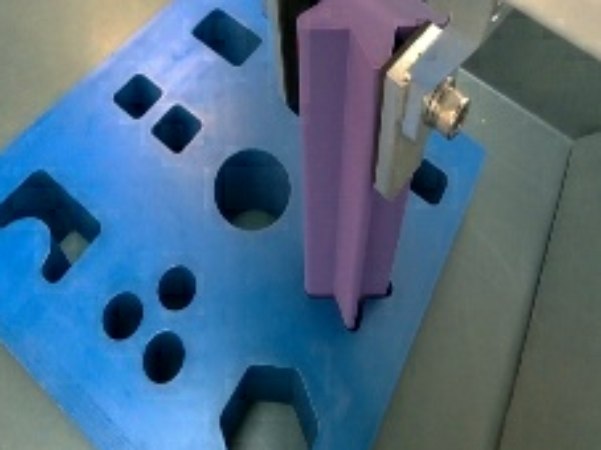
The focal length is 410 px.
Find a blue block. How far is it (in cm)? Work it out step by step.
Position in the image: (128, 281)
Endpoints: (27, 133), (393, 386)
Apparent span = sqrt((393 - 27)**2 + (386 - 133)**2) = 445 px
Real span ~ 22.1 cm
Depth = focal length * real span / apparent span = 410 * 22.1 / 445 = 20.4 cm
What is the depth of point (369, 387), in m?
0.191
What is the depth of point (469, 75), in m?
0.367
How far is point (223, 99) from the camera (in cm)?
25.5
